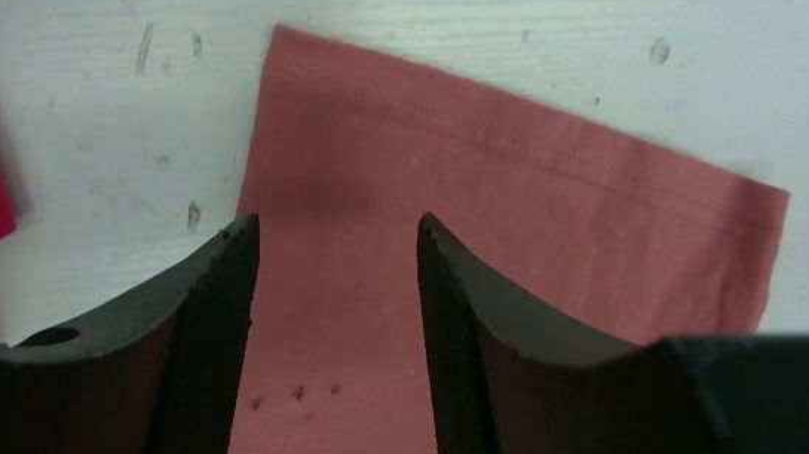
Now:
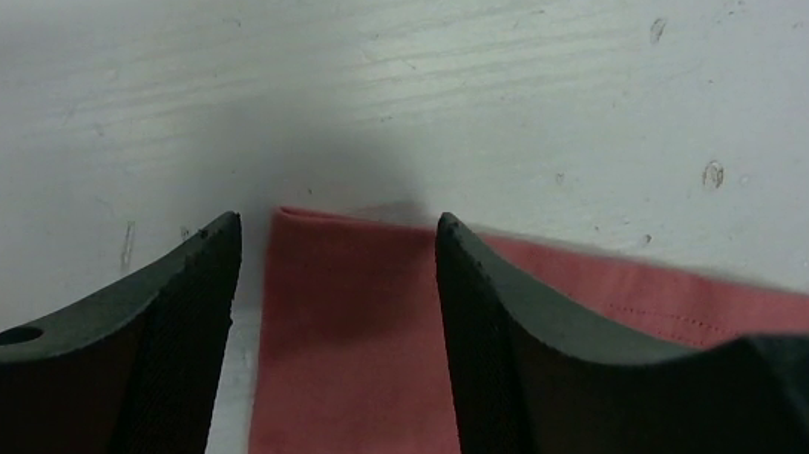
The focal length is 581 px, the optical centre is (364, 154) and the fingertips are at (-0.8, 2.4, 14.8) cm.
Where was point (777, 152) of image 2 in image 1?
[718, 39]
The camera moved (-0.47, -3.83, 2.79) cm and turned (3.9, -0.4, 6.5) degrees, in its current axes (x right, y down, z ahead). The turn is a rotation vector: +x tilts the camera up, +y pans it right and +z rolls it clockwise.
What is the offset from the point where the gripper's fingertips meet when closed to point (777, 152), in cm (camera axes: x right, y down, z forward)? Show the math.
Match in image 1: (718, 39)
Lens distortion: small
With the camera's turn undone = (718, 39) rotated by (-3.9, 0.4, -6.5) degrees = (706, 40)
Disparity in y = 40 - 152 = -112 px
Pixels from centre = 40 - 154 = -114 px
Depth = (focal length * move down - pixels from centre * move ahead) / disparity = (581 * (-3.83) - (-114) * 2.79) / (-112) = (-2225.23 - (-318.06)) / (-112) = -1907.17 / (-112) = 17.0 cm
Right of the camera = (x - centre x) * depth / focal length = (777 - 364) * 17.0 / 581 = 12.1 cm
Down from the camera = (y - centre y) * depth / focal length = (152 - 154) * 17.0 / 581 = -0.1 cm
From the fingertips = (right, down, depth) - fingertips = (12.1, -0.1, 17.0) - (-0.8, 2.4, 14.8) = (12.9, -2.5, 2.2) cm
Is that point where the fingertips would close? no
